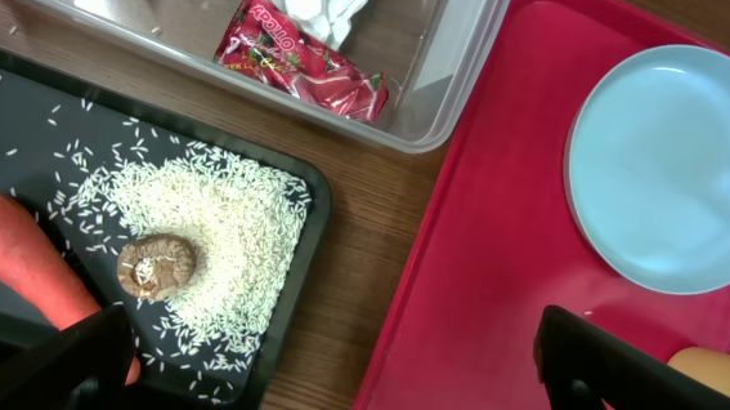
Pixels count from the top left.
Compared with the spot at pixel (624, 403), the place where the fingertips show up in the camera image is higher.
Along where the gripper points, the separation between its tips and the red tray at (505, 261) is 0.18 metres.
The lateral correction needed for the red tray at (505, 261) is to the right.
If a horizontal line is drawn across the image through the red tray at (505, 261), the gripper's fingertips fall below it.
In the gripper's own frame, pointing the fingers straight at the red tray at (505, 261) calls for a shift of 0.13 metres to the right and 0.12 metres down.
